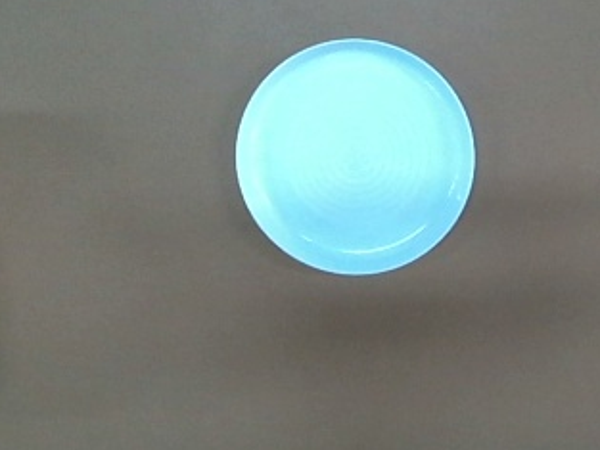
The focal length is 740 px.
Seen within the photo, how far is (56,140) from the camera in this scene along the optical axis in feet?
2.013

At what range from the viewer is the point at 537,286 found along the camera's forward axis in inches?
23.60

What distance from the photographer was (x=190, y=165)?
0.607 metres

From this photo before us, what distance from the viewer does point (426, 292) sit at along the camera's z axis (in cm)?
61.1

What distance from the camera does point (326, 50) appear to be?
1.839ft

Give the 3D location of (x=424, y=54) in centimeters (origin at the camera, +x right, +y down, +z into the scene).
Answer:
(9.7, -13.2, 56.7)

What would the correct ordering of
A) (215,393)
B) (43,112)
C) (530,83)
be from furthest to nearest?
(215,393), (43,112), (530,83)

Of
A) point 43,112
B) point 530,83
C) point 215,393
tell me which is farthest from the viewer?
point 215,393

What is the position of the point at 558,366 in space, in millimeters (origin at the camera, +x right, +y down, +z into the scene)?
(221, 122, 613)

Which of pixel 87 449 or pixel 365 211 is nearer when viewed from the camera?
pixel 365 211

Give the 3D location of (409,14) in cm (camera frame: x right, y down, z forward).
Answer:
(8.4, -16.2, 56.1)

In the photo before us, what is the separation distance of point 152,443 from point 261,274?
0.183 metres

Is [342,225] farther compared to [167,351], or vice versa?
[167,351]

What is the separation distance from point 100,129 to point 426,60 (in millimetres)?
262

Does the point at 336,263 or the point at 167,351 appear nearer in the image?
the point at 336,263

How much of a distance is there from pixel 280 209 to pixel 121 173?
0.427ft

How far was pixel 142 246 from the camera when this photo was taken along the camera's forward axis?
0.627 meters

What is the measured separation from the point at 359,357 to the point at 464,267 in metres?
0.118

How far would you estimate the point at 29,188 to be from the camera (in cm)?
62.5

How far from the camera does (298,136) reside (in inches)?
23.05

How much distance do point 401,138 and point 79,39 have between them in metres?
0.259

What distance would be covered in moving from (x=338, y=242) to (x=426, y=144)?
106 millimetres

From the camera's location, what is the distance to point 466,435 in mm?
637
